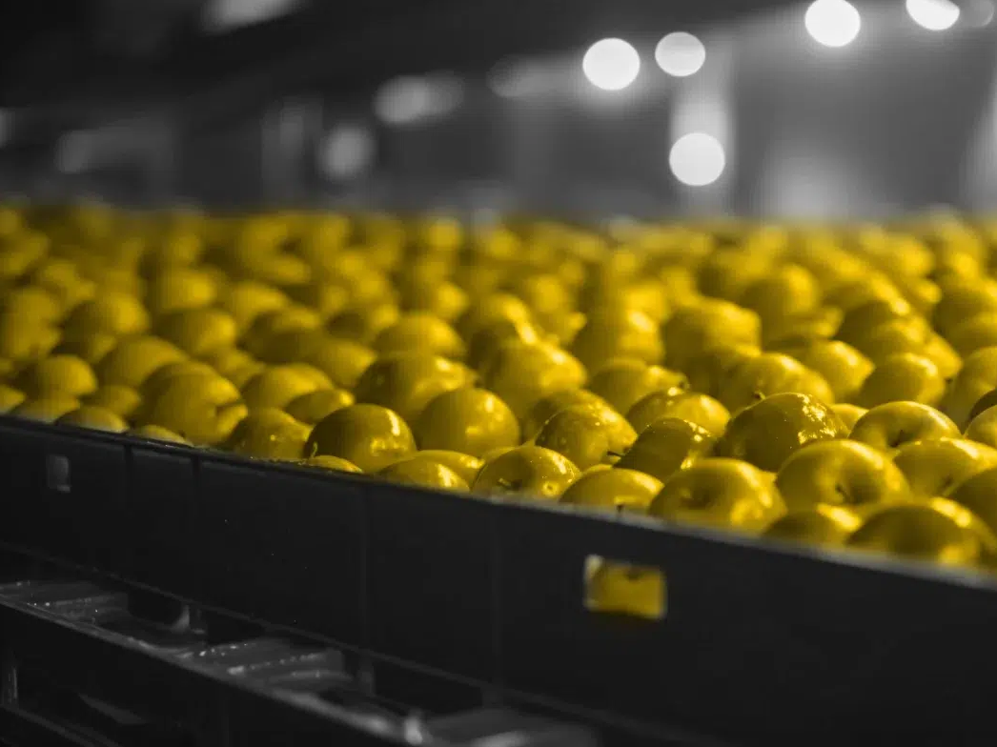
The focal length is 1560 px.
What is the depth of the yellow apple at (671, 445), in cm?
142.5
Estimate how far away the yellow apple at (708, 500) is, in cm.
119.6
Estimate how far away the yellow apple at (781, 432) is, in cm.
141.8
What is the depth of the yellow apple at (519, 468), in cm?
139.4
